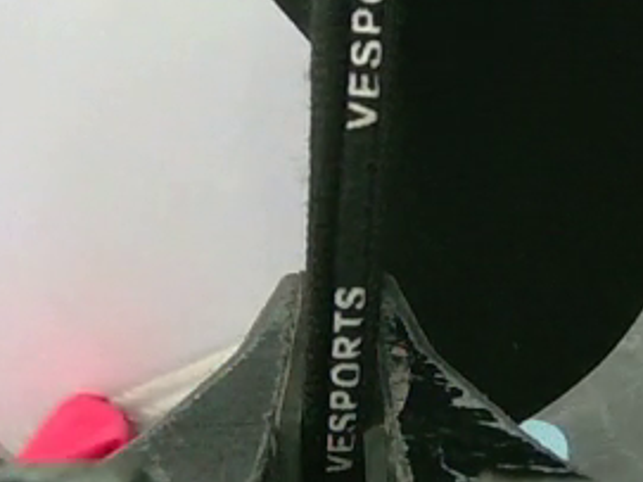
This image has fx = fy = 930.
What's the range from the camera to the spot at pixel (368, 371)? about 0.10 m
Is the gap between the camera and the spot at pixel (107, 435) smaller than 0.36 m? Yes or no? no
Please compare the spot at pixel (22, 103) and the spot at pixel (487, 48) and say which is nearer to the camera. the spot at pixel (487, 48)
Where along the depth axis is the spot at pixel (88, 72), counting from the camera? about 0.60 m
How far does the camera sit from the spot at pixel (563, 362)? about 0.20 m
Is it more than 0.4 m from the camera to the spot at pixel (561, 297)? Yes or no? no
